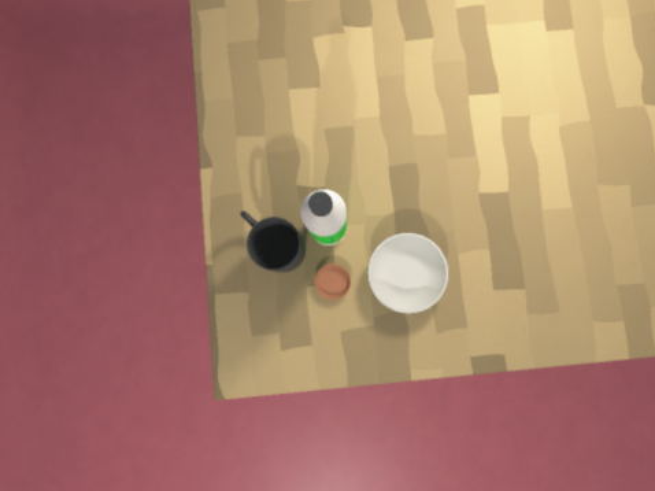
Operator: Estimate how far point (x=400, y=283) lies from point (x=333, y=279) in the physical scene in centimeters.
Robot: 10.9 centimeters
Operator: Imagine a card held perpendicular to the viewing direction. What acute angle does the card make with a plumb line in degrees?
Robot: 83 deg
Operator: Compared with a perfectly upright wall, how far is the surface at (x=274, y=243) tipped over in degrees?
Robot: 89 deg
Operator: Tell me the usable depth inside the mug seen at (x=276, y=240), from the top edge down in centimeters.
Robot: 9.0 centimeters
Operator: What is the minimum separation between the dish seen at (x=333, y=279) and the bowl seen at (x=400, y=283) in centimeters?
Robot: 3.4 centimeters
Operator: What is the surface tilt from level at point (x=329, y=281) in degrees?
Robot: 0 deg
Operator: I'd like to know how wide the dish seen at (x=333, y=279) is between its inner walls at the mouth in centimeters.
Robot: 5.5 centimeters
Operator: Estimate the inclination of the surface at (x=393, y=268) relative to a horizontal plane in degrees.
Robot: 2 deg
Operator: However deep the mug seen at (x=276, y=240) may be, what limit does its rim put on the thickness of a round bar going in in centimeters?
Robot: 7.4 centimeters
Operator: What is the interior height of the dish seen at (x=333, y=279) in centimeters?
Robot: 0.7 centimeters
